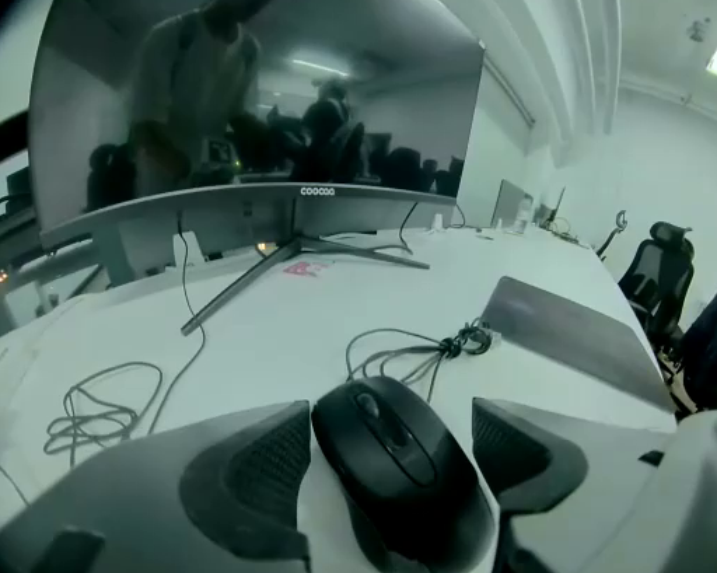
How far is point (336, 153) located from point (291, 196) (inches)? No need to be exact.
Roughly 3 inches.
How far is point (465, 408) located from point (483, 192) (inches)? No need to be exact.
Roughly 61 inches.
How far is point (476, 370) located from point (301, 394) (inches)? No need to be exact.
Roughly 5 inches.
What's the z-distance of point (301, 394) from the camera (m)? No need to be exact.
0.13 metres.
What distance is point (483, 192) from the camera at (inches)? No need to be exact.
Close to 49 inches.
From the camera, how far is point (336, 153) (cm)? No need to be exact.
Point (336, 153) sits about 23 centimetres away.
